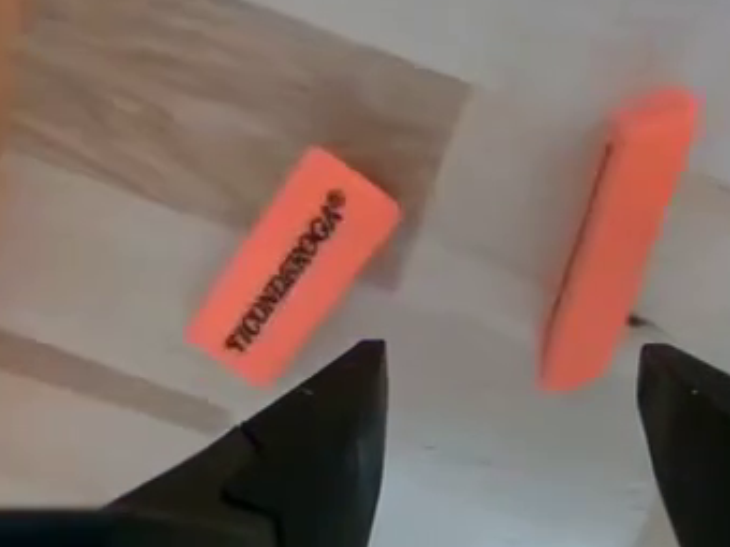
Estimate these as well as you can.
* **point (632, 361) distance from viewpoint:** 14 centimetres
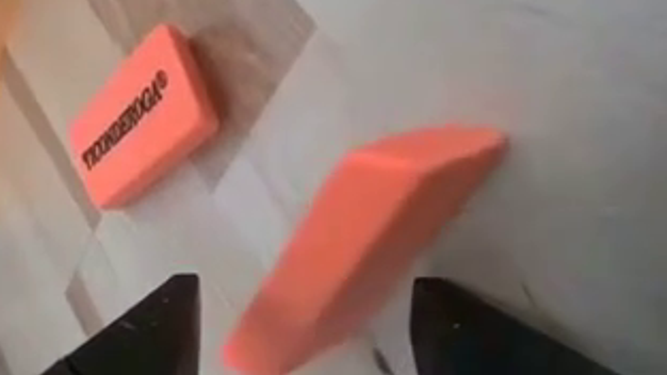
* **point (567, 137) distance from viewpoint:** 9 centimetres
